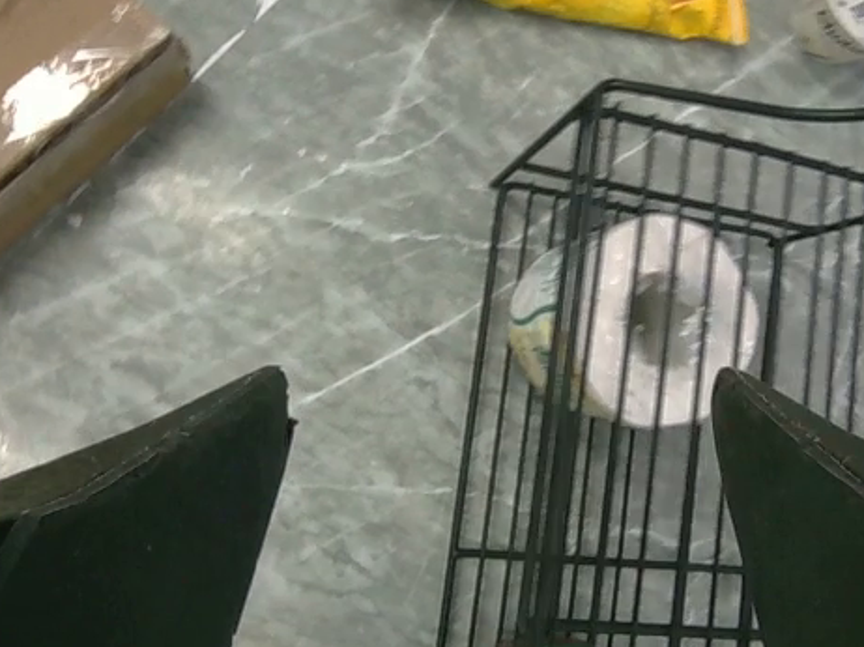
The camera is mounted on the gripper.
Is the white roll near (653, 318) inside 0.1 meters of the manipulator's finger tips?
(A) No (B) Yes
(A) No

